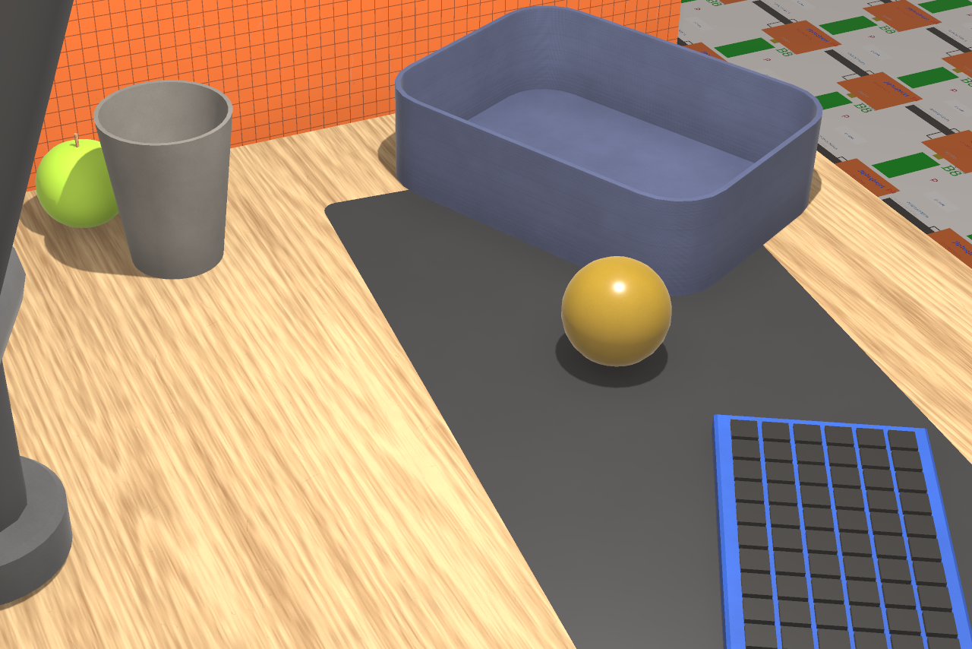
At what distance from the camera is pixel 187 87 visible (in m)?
1.134

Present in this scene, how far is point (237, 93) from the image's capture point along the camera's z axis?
130.4 centimetres

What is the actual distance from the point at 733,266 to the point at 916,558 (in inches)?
12.45

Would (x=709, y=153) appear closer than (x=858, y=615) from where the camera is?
No

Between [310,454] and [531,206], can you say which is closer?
[310,454]

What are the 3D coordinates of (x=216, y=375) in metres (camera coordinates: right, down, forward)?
(-0.173, 0.033, 1.051)

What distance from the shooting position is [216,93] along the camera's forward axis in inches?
44.24

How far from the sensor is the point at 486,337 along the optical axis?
3.582ft

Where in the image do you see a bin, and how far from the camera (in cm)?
(612, 131), 131.9 cm

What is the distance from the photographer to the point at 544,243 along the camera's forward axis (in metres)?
1.175

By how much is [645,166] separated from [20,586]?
0.605m

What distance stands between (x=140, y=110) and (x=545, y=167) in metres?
0.283

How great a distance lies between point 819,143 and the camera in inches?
111.79

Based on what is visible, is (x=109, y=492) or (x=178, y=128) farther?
(x=178, y=128)

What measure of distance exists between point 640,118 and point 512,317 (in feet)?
0.976

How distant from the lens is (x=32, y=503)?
897mm

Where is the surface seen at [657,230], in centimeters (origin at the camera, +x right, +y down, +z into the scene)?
(11.6, -6.3, 110.6)

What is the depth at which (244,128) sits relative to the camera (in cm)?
132.5
